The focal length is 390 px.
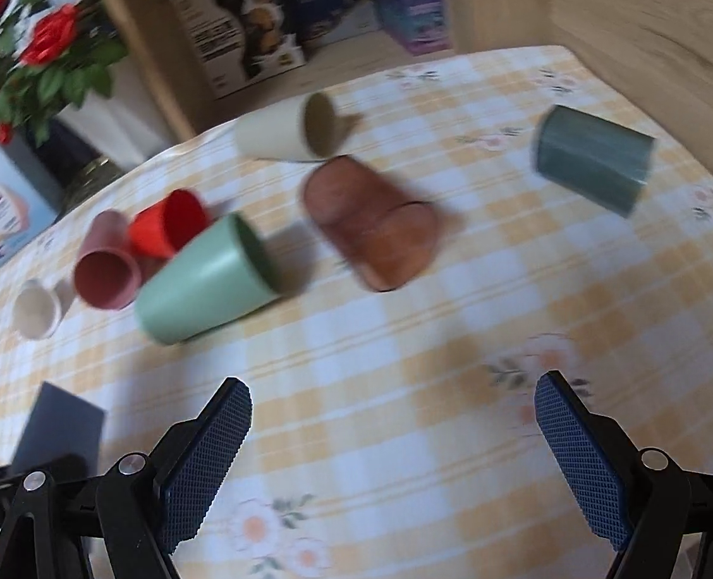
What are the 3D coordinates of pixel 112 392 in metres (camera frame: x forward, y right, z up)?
(0.288, -0.217, -0.091)

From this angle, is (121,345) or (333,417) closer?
(333,417)

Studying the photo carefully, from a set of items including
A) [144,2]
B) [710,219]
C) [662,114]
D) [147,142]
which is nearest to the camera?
[710,219]

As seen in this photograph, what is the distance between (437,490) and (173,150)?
1.657 ft

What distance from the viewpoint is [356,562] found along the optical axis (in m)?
0.182

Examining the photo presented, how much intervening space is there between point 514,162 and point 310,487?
0.309m

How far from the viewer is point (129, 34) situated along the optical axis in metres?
0.325

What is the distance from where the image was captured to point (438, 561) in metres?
0.172

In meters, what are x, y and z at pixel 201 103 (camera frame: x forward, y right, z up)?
(0.527, -0.246, 0.285)

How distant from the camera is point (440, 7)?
47.1cm

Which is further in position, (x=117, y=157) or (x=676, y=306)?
(x=117, y=157)

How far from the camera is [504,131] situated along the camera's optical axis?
348 millimetres

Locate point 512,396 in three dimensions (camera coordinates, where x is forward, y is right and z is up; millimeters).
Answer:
(214, 92, -65)

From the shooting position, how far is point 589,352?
0.700 feet

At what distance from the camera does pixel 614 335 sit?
8.42 inches

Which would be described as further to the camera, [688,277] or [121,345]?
[121,345]

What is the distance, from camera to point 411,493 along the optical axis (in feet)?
0.650

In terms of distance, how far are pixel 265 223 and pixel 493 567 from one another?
0.323 meters

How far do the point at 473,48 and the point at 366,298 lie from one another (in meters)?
0.415

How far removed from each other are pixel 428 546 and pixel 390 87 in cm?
47.7

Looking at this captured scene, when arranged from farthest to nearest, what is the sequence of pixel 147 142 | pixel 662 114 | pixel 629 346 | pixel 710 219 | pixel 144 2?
pixel 147 142 → pixel 144 2 → pixel 662 114 → pixel 710 219 → pixel 629 346

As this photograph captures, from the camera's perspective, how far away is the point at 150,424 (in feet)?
0.861

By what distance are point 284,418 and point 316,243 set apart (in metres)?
0.145
